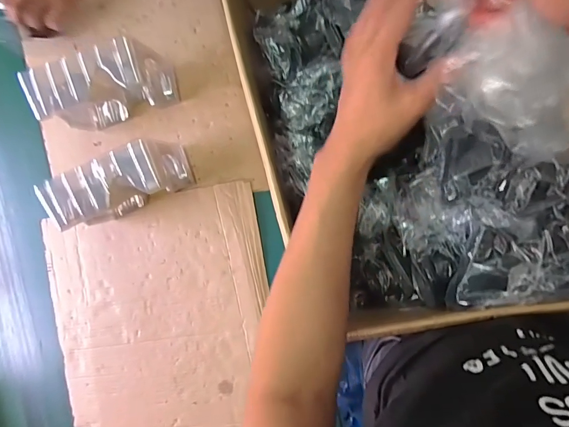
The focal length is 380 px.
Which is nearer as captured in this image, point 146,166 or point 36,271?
point 146,166

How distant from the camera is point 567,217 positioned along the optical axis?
408 millimetres

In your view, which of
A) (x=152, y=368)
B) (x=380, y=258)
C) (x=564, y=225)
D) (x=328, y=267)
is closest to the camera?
(x=328, y=267)

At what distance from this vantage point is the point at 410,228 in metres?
0.470

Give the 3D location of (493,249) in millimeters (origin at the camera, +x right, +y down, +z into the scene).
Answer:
(230, 40, 417)

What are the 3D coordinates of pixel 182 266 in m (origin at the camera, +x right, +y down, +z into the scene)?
(-0.167, 0.086, 0.618)

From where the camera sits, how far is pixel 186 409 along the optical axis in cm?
61.5

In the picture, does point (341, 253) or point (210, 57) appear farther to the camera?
point (210, 57)

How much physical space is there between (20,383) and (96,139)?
1.486ft

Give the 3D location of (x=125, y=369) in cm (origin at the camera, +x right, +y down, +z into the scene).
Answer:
(-26.5, 26.1, 63.2)

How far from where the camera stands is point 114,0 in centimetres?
62.1

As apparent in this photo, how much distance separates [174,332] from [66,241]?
0.777 ft

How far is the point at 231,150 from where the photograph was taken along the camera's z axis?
60.1 centimetres

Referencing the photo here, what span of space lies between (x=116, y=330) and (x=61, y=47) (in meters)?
0.477

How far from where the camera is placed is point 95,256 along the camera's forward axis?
63.2cm

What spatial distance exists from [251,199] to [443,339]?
1.092 ft

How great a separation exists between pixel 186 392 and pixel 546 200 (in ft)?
1.896

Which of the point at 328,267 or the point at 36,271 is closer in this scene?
the point at 328,267

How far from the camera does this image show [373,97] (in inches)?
11.90

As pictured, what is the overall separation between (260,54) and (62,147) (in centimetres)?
37.1

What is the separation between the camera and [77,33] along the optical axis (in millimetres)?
609

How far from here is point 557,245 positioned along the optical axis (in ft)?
1.323

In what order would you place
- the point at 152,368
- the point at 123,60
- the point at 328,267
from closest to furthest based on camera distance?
the point at 328,267, the point at 123,60, the point at 152,368
